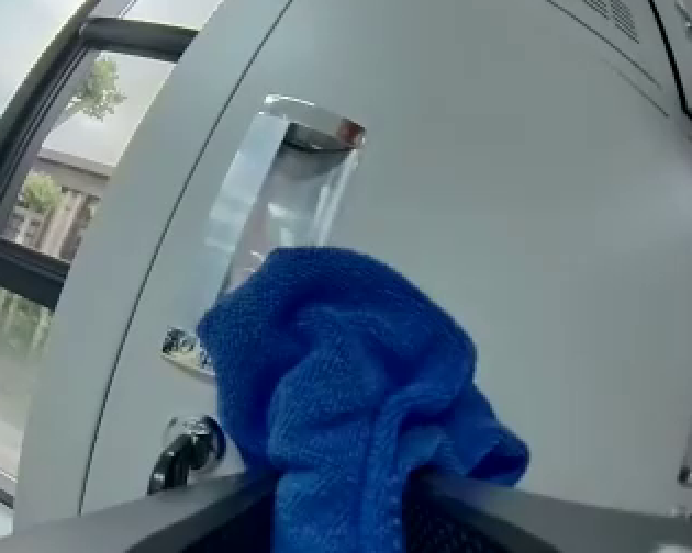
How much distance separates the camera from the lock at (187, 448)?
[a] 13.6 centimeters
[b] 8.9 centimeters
[b] 8.9 centimeters
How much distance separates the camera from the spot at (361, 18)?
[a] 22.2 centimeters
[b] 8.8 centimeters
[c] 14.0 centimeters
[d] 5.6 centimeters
[c] 14.0 centimeters
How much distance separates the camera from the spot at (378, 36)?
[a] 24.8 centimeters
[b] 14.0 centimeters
[b] 14.0 centimeters
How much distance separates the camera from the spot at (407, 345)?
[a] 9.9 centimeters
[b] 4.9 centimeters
[a] 9.9 centimeters
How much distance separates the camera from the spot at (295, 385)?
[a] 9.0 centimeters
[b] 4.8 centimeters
[a] 9.0 centimeters
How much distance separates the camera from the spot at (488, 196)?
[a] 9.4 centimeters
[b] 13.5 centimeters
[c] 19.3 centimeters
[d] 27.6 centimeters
[b] 13.5 centimeters
